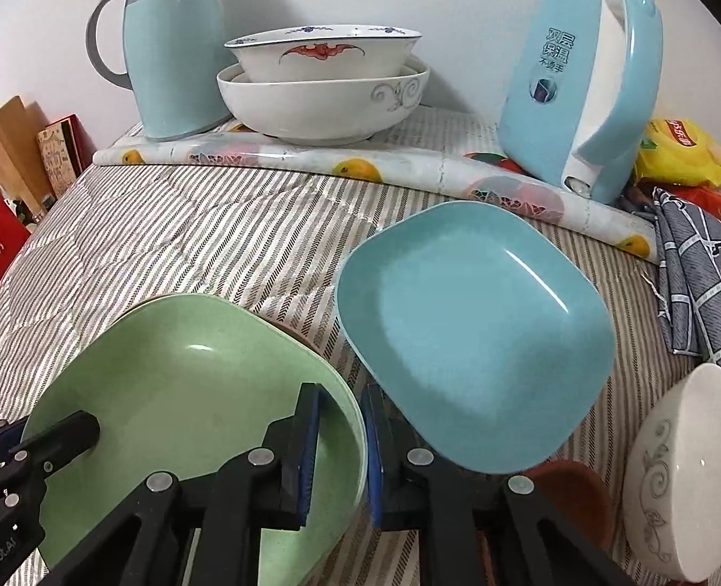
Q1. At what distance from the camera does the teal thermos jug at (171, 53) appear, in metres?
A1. 0.23

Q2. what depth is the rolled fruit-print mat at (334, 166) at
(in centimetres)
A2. 24

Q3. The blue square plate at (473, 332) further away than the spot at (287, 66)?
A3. No.

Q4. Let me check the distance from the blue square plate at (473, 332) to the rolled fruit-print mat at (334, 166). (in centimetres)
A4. 16

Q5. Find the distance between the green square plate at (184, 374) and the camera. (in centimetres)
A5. 14

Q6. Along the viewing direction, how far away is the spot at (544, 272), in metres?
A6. 0.18

